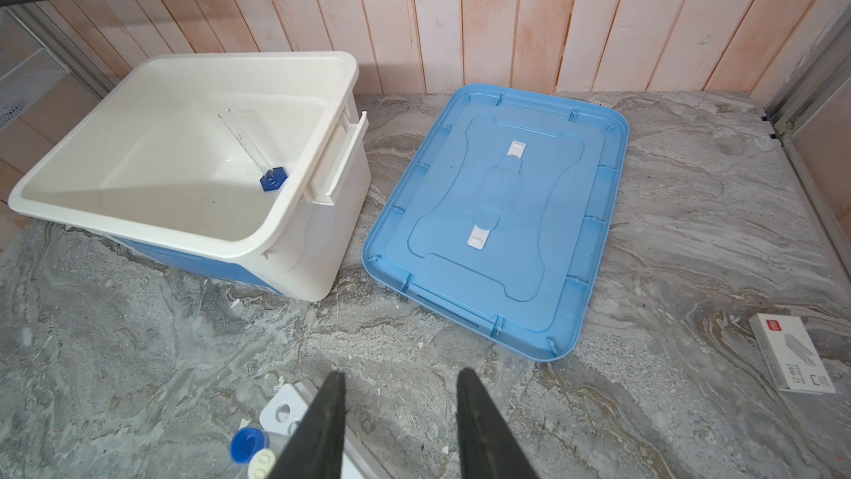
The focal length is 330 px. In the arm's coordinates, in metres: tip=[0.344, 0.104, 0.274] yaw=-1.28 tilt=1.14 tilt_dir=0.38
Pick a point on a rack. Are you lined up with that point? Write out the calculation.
Rack: pixel (281, 411)
Going straight down, the gripper lands at: (457, 446)
Offset right in the image ≈ -0.151 m
Offset up in the image ≈ 0.026 m
Image right, in the arm's axes = (cos(yaw), sin(yaw)) = (cos(-1.28), sin(-1.28)) = (0.287, -0.958)
Image up, in the arm's axes = (-sin(yaw), cos(yaw)) = (0.958, 0.287)
Move = offset right * image right + offset up * image up = -0.151 * (0.287, -0.958) + 0.026 * (0.958, 0.287) = (-0.018, 0.152) m
Goal = tip + move = (0.344, 0.104) + (-0.018, 0.152) = (0.326, 0.256) m
Length of the move = sqrt((-0.018)^2 + 0.152^2) = 0.153 m
Lined up (within 0.02 m)? 0.153 >= 0.02, so no
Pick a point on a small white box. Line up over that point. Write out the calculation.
Small white box: pixel (791, 359)
Going straight down, the gripper lands at: (457, 446)
Offset right in the image ≈ 0.279 m
Offset up in the image ≈ 0.048 m
Image right, in the arm's axes = (cos(yaw), sin(yaw)) = (cos(-1.28), sin(-1.28)) = (0.287, -0.958)
Image up, in the arm's axes = (-sin(yaw), cos(yaw)) = (0.958, 0.287)
Move = offset right * image right + offset up * image up = 0.279 * (0.287, -0.958) + 0.048 * (0.958, 0.287) = (0.126, -0.254) m
Goal = tip + move = (0.344, 0.104) + (0.126, -0.254) = (0.470, -0.150) m
Length of the move = sqrt(0.126^2 + (-0.254)^2) = 0.284 m
Already lined up (within 0.02 m)? 0.284 >= 0.02, so no
